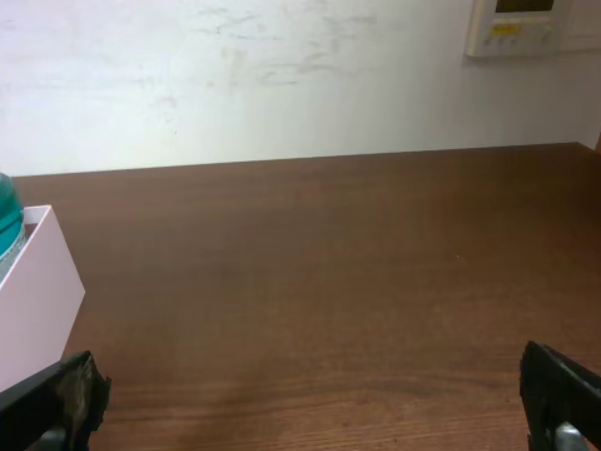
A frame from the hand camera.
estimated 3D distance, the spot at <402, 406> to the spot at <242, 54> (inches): 18.4
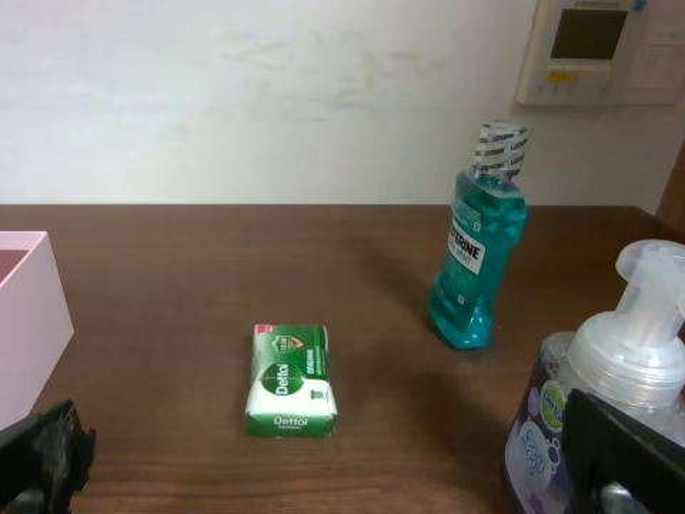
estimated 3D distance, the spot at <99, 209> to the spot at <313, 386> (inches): 16.8
